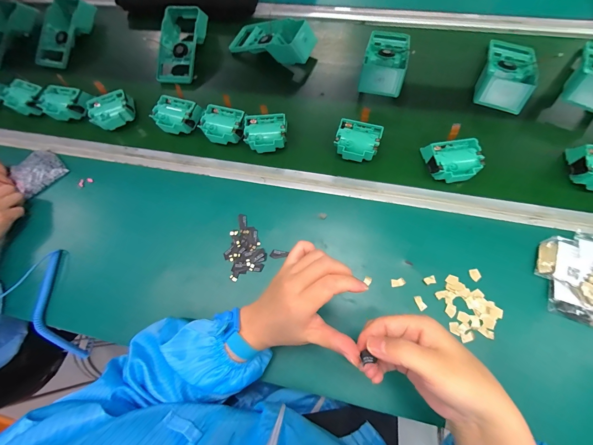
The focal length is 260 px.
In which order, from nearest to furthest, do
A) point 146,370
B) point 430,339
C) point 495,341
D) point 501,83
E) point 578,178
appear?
1. point 430,339
2. point 146,370
3. point 495,341
4. point 578,178
5. point 501,83

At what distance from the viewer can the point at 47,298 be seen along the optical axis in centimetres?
43.7

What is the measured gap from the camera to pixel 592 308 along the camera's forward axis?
354 mm

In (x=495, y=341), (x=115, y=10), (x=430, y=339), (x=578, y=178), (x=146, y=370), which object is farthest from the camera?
(x=115, y=10)

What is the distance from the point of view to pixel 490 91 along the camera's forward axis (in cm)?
46.3

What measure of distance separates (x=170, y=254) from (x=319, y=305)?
19.06 inches

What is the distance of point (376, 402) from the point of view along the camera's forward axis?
384 mm

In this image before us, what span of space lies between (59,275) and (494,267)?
0.722 m

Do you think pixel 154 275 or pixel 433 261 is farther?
pixel 154 275

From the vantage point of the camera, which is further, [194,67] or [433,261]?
[194,67]

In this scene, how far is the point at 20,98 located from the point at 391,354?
880 millimetres

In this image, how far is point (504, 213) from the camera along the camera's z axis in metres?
0.420

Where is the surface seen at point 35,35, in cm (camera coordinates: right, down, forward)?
(-70.4, -50.4, 70.1)

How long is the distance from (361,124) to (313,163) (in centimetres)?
10.7

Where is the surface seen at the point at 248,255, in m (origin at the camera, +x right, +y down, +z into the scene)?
(-0.078, 0.053, 0.423)

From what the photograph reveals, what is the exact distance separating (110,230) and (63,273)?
10.9 centimetres

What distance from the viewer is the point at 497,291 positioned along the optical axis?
1.259 ft

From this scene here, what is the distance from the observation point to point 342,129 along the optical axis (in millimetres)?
456

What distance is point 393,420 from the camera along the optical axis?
51.0 cm

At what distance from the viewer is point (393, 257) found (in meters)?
0.409

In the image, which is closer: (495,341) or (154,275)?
(495,341)

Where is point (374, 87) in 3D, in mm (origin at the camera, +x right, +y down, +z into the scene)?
(152, -260, 503)

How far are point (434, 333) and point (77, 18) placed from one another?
104.5 cm
